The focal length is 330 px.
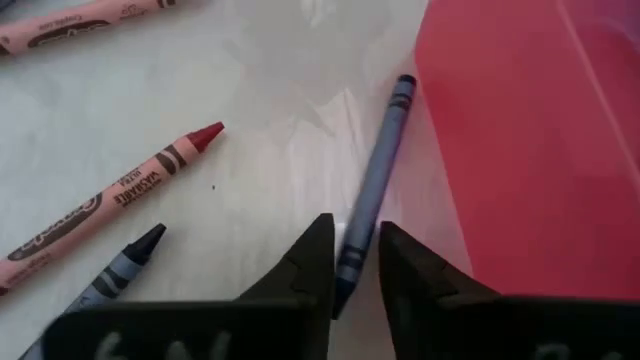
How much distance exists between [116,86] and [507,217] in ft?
0.464

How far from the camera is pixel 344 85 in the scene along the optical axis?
0.133m

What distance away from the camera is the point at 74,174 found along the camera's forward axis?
111mm

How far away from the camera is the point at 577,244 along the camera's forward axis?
0.068 m

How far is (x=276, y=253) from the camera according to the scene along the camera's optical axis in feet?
0.366

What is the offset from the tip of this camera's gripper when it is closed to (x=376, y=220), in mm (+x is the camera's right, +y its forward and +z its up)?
(8, 8, 4)

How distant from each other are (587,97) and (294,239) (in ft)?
0.289

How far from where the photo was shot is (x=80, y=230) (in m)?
0.100

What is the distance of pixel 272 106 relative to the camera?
0.415 feet

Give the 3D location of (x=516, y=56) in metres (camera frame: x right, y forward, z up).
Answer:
(0.047, 0.079, 0.031)

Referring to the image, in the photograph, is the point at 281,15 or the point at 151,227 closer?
the point at 151,227

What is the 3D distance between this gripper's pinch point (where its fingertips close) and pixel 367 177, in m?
0.024

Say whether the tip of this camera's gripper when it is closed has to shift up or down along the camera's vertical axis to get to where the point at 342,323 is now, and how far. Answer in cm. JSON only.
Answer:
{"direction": "down", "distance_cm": 2.7}

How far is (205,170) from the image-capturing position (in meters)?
0.117

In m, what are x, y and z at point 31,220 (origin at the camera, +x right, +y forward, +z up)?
(-0.096, 0.105, -0.013)

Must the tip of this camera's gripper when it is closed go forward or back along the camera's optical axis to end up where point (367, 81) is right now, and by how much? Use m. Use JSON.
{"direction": "forward", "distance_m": 0.026}

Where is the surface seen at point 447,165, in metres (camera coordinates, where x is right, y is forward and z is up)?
(0.047, 0.124, 0.006)

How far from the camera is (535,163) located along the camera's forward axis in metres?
0.077

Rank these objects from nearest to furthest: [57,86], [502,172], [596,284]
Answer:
[596,284] < [502,172] < [57,86]

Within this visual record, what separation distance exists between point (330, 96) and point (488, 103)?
0.060 metres

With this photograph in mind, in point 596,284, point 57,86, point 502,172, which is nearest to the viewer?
point 596,284

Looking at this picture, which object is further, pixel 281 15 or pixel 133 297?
pixel 281 15

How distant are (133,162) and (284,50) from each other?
0.238 feet

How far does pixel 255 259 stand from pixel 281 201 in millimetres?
22

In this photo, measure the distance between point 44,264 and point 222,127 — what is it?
69 millimetres

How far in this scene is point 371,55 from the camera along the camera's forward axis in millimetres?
139

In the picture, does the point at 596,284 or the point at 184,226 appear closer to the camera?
the point at 596,284
